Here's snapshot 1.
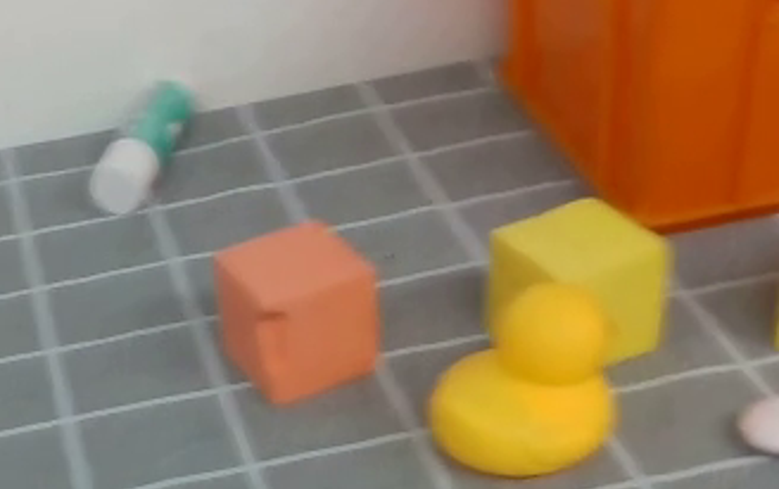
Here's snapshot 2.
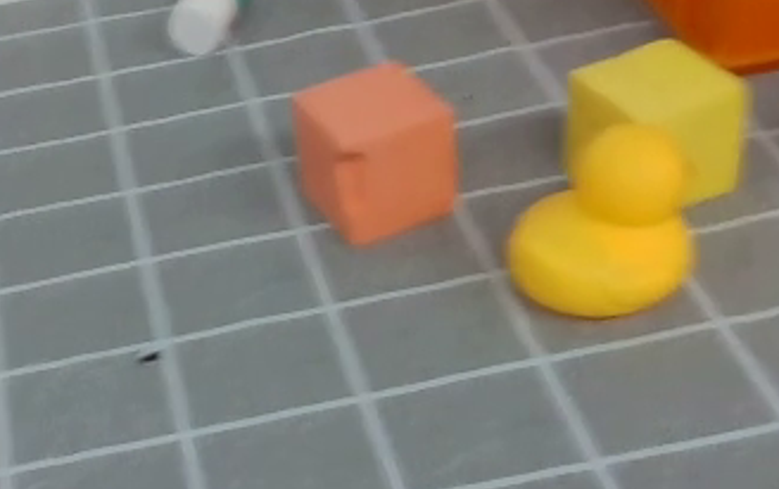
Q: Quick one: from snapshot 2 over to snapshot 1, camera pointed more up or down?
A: up
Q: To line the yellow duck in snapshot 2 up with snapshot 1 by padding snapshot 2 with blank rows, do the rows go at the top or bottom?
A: top
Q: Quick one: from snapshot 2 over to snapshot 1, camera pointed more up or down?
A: up
